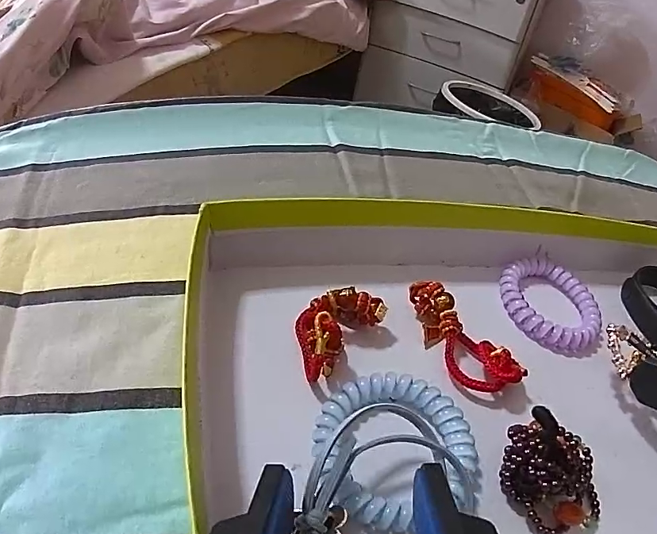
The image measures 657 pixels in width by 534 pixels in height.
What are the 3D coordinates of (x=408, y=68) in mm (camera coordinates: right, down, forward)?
(201, -534, 1211)

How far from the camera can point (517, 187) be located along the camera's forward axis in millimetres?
288

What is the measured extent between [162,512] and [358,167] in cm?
20.4

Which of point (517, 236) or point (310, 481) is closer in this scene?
point (310, 481)

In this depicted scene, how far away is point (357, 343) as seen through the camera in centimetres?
17.8

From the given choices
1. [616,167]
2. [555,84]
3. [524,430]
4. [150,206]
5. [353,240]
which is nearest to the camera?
[524,430]

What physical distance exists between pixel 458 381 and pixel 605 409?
0.220 feet

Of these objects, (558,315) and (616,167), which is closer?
(558,315)

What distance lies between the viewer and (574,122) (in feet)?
4.16

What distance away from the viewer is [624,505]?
0.14 metres

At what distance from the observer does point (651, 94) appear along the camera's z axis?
1.28 metres

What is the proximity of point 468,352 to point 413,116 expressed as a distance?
7.88 inches

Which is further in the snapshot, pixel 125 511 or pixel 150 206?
pixel 150 206

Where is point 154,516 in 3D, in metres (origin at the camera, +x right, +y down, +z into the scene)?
(-0.052, 0.070, 0.121)

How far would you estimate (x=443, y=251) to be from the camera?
8.32 inches

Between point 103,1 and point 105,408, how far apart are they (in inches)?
25.20

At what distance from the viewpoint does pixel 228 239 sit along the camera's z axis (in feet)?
0.62

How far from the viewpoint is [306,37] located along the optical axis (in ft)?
3.26

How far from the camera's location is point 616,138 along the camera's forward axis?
1.40 metres

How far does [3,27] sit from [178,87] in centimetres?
33.7

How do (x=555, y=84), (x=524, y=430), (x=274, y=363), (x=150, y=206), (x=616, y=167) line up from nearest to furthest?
(x=524, y=430), (x=274, y=363), (x=150, y=206), (x=616, y=167), (x=555, y=84)

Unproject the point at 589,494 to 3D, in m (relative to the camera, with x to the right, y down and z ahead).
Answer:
(0.091, 0.076, 0.138)

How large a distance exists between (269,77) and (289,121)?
75.8cm
